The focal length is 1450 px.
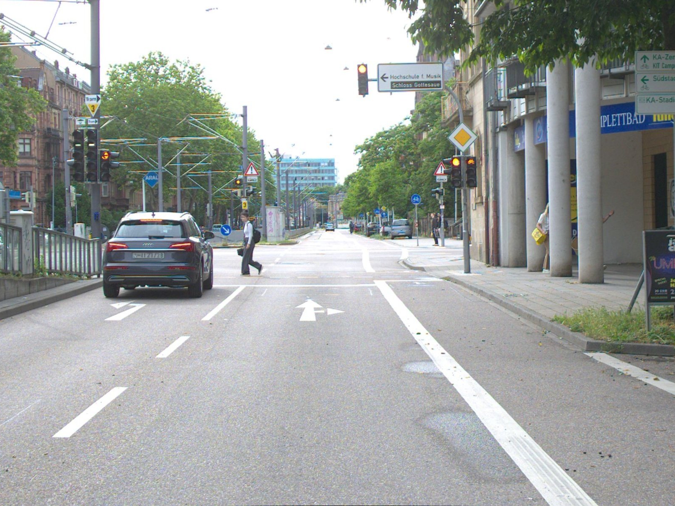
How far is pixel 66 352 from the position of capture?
16453 mm

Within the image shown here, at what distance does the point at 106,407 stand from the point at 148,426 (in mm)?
1101

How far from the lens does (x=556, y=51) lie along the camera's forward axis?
18.8 m

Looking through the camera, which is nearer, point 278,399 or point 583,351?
point 278,399

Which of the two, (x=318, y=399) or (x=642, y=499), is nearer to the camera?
(x=642, y=499)

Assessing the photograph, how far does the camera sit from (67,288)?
89.2 feet

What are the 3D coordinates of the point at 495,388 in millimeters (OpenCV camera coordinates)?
(1416, 1210, 12964)

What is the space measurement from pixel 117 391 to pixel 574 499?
5.92 m

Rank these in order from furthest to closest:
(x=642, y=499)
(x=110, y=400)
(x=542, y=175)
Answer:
(x=542, y=175) → (x=110, y=400) → (x=642, y=499)

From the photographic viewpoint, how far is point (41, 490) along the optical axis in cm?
805

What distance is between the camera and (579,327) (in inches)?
736

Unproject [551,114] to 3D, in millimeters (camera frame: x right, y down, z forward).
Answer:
(5365, -3447, 36280)

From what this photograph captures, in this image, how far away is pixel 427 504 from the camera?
7.73m

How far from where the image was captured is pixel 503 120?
134 feet

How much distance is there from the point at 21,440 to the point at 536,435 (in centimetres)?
354

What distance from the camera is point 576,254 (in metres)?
32.6

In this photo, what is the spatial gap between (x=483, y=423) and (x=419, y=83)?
90.9ft

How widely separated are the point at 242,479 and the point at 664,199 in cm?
3215

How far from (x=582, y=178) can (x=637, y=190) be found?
800 cm

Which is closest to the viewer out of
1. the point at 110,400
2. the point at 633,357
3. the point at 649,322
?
the point at 110,400

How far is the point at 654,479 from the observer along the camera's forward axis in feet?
27.3

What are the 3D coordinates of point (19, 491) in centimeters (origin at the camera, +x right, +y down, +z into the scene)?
(-176, 131, 801)

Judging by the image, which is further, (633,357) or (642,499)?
(633,357)
